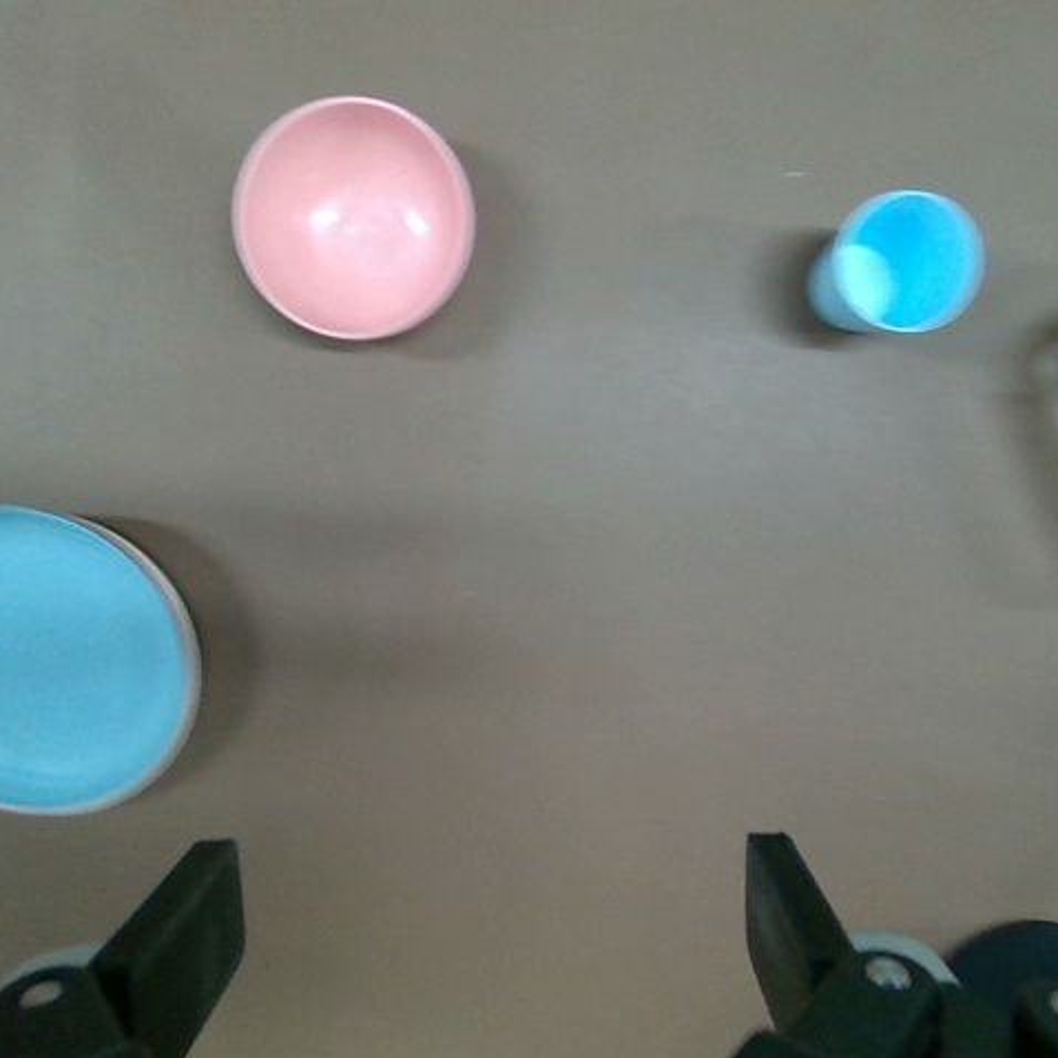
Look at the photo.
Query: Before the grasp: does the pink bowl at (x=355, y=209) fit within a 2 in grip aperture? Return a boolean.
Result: false
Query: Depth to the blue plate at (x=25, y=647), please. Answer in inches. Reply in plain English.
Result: Its depth is about 22 in.
